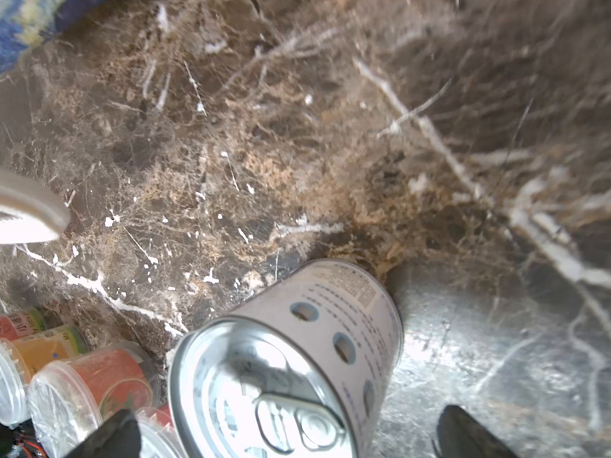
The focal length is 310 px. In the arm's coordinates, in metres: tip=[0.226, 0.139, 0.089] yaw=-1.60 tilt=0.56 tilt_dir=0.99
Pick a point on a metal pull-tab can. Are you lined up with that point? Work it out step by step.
Metal pull-tab can: pixel (278, 385)
Spot straight below the gripper: (291, 421)
Error right in the picture ≈ -0.004 m
Error up in the picture ≈ 0.010 m
Picture right, in the arm's axes = (cos(yaw), sin(yaw)) = (cos(-1.60), sin(-1.60)) = (-0.029, -1.000)
Picture up, in the arm's axes = (-sin(yaw), cos(yaw)) = (1.000, -0.029)
Move = error right * picture right + error up * picture up = -0.004 * (-0.029, -1.000) + 0.010 * (1.000, -0.029) = (0.010, 0.004) m
Goal = tip + move = (0.226, 0.139) + (0.010, 0.004) = (0.236, 0.143) m
Distance to move = sqrt(0.010^2 + 0.004^2) = 0.011 m
Lined up (within 0.02 m)? 0.011 < 0.02, so yes
